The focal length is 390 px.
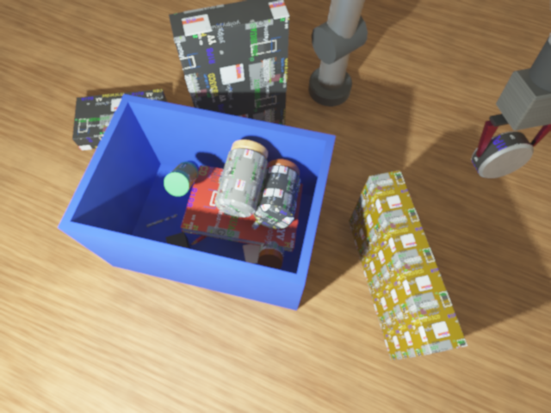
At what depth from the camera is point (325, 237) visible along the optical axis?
2.681 ft

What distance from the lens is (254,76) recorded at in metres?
0.75

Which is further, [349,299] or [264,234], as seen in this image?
[349,299]

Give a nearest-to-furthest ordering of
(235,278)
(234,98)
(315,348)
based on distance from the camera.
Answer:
(235,278) → (315,348) → (234,98)

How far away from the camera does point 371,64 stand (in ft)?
3.31

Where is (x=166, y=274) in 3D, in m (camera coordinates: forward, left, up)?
(0.736, 0.205, -0.129)

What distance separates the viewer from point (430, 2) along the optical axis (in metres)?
1.10

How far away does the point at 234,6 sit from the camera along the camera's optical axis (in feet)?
2.15

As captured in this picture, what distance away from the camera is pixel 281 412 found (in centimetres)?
68.5

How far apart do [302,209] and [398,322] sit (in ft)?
1.00

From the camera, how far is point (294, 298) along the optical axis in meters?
0.66

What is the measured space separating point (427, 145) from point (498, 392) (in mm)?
520

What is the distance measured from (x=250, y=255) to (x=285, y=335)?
0.16 m

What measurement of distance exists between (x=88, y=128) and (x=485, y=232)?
890 mm

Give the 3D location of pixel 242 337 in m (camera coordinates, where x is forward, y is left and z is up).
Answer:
(0.736, 0.062, -0.247)

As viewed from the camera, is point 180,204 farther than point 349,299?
Yes

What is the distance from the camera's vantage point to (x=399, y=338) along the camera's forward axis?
653mm
